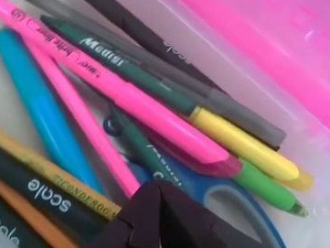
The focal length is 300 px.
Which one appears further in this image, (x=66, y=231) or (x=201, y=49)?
(x=201, y=49)

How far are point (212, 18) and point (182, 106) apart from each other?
84mm

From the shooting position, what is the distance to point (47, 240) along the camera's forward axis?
0.364 feet

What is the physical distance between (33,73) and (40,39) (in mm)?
17

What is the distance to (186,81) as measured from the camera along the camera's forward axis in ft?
0.483

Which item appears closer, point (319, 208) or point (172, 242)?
point (172, 242)

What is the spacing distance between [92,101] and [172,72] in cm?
4.3

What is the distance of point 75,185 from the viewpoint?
0.389ft

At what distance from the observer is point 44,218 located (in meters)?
0.113

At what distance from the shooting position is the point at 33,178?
114mm

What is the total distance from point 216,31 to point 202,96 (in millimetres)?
70

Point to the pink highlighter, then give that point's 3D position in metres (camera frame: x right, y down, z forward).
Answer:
(102, 87), at (-0.029, -0.017, 0.137)

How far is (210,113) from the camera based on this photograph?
0.472 feet

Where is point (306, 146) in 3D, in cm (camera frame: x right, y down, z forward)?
(8.4, 1.3, 18.7)

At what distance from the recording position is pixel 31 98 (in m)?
0.130

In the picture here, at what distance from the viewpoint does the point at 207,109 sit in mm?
145

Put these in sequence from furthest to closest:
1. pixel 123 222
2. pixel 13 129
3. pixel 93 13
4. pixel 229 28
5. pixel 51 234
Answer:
pixel 229 28, pixel 93 13, pixel 13 129, pixel 51 234, pixel 123 222

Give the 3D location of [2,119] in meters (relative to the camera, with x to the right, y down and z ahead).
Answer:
(-0.078, -0.002, 0.135)
